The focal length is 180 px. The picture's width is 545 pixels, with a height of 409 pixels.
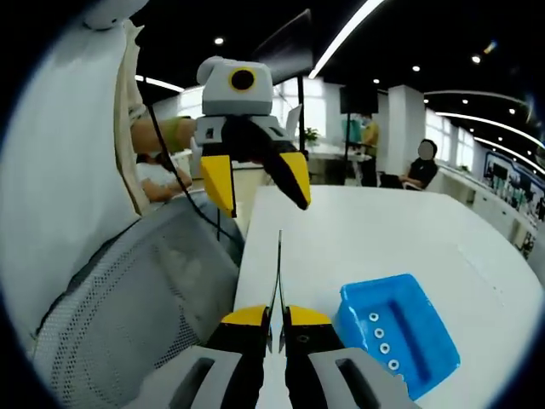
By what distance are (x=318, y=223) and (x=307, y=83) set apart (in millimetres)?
4350

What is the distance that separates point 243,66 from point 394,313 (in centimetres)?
36.3

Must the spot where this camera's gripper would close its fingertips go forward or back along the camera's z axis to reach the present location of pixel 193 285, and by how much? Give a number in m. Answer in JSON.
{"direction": "forward", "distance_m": 0.102}

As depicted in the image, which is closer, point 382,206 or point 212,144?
point 212,144

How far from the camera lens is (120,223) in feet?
0.482

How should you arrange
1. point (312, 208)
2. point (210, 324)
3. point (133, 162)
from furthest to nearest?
1. point (312, 208)
2. point (210, 324)
3. point (133, 162)

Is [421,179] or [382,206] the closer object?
[382,206]

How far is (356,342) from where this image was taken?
144 mm

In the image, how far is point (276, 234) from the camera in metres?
0.407

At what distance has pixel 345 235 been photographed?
1.311 feet

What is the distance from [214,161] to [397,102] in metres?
4.513

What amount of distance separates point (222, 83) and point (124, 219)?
18.0cm

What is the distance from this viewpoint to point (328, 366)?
0.143 ft

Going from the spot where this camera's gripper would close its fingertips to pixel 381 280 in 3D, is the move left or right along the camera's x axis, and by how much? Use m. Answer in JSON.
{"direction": "right", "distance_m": 0.139}

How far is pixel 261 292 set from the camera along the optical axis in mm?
259

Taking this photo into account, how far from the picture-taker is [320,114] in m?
3.640

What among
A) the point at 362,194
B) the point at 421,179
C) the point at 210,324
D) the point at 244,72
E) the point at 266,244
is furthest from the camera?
the point at 421,179

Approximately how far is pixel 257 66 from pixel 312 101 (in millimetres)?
4359

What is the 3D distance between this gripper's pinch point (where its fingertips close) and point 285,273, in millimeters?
175

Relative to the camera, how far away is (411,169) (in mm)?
1632

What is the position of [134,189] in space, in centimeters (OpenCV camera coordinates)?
(-18.9, -3.9, 18.6)

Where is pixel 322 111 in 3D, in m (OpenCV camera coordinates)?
(1.125, -2.542, 3.602)

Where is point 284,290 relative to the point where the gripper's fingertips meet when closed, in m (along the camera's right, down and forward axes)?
(0.012, 0.050, 0.139)

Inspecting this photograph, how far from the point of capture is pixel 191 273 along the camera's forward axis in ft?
0.751

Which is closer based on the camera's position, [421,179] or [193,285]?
[193,285]

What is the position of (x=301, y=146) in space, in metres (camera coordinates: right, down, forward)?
(0.146, -0.385, 0.906)

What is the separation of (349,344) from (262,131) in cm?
25.5
